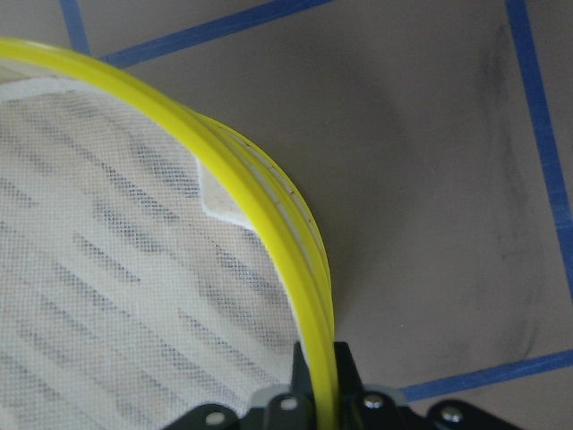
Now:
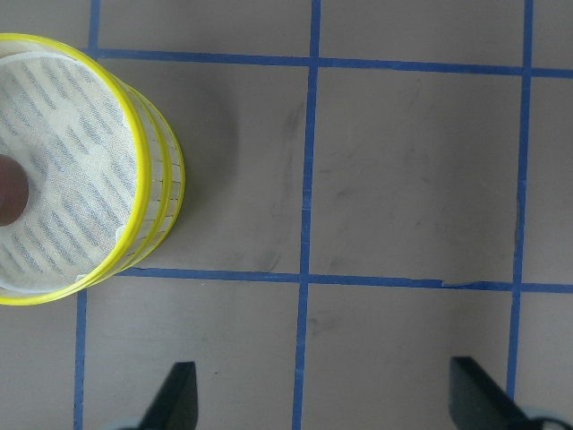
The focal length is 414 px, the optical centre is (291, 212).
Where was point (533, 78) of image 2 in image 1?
out of view
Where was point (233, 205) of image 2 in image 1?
[422, 260]
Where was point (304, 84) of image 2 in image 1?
out of view
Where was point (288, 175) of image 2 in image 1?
[512, 173]
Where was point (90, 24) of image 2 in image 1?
[67, 20]
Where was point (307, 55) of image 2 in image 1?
out of view
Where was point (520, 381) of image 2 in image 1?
out of view
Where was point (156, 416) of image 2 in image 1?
on the gripper
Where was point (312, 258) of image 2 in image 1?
out of view
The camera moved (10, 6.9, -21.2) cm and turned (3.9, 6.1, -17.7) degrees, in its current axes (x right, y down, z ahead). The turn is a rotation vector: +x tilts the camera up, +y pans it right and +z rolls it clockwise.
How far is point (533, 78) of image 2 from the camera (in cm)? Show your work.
In image 1: out of view, so can't triangulate
Depth by eye: about 45.3 cm
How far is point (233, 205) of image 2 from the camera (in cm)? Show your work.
In image 1: (422, 260)
Lens distortion: small
With the camera's turn undone = (422, 260) rotated by (-3.9, -6.1, 17.7) degrees = (352, 317)
Parallax in x = 352 - 233 = 119 px
Pixels from centre = 352 - 291 = 61 px
Depth = (focal length * move right - pixels from centre * move ahead) / parallax = (414 * 10 - 61 * (-21.2)) / 119 = (4140 - (-1293.2)) / 119 = 5433.2 / 119 = 45.7 cm
